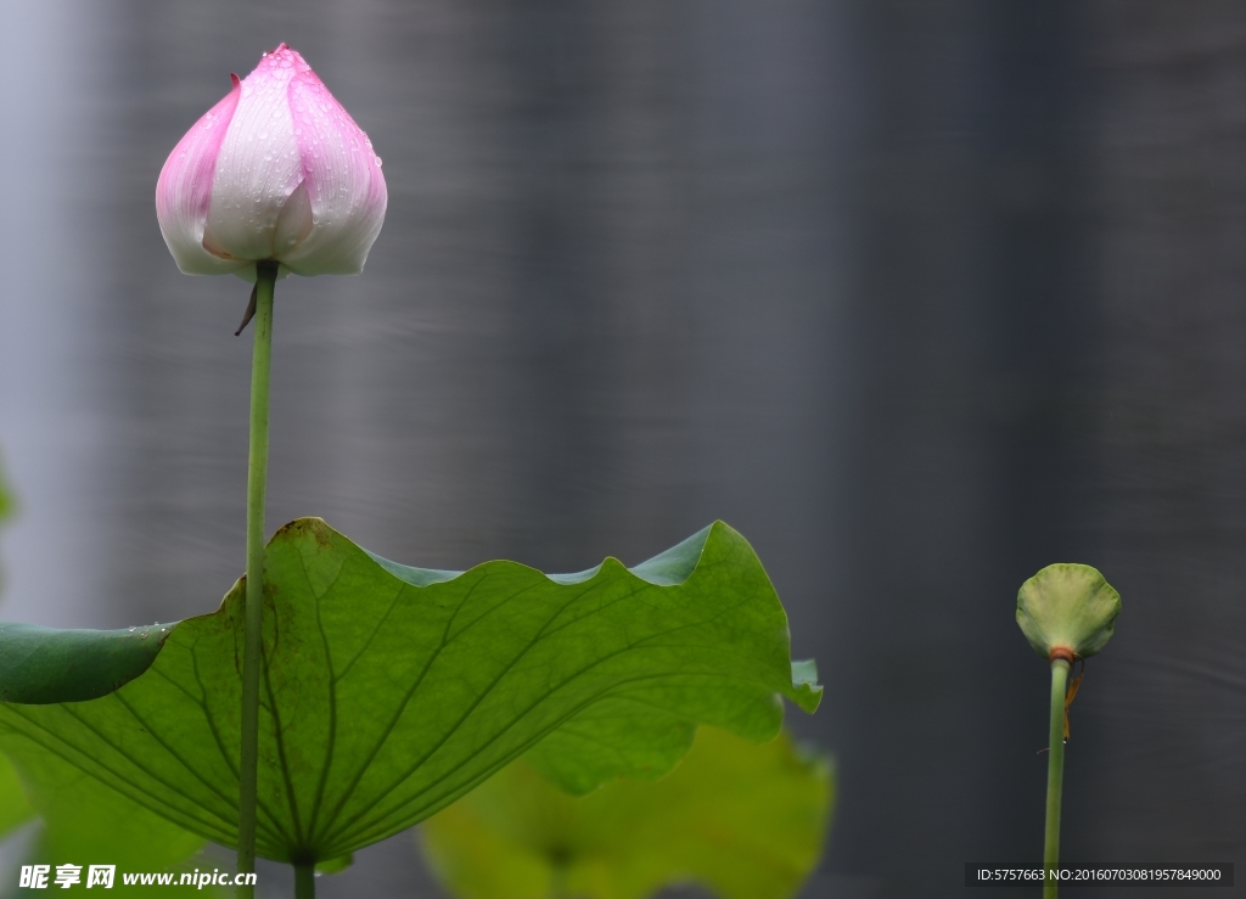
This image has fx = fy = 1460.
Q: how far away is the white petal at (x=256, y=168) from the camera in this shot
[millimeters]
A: roughly 539 millimeters
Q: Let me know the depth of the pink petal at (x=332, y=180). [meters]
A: roughly 0.554 meters
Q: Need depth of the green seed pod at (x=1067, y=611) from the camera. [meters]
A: roughly 0.569 meters
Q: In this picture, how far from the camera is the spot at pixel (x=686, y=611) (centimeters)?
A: roughly 62.6 centimeters
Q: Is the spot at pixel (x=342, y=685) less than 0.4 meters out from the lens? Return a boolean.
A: false
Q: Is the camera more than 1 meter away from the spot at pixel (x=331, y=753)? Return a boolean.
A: false
